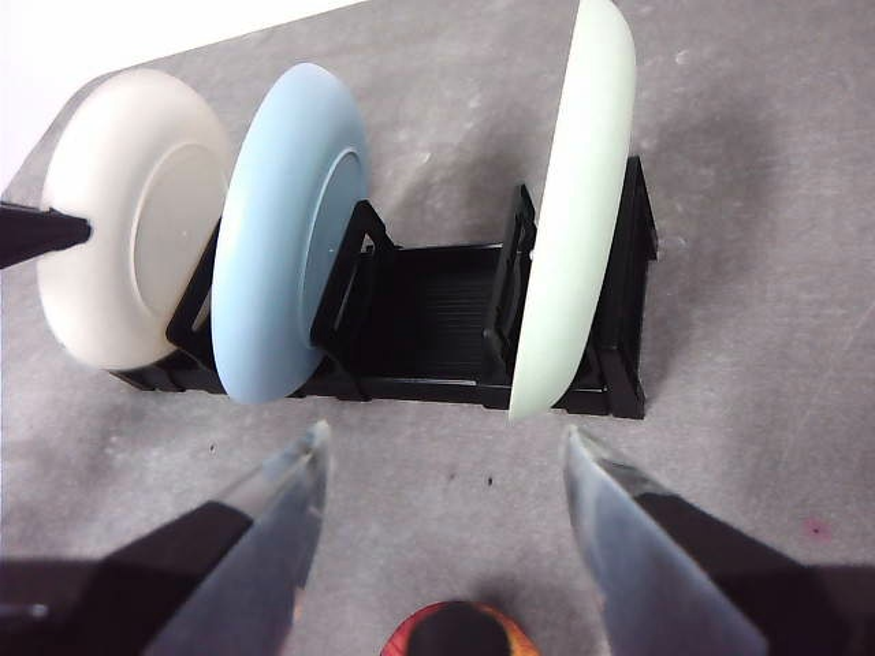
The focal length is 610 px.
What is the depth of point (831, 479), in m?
0.284
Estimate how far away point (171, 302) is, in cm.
41.6
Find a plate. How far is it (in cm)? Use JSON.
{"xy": [298, 181], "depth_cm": 28.7}
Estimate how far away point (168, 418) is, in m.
0.479
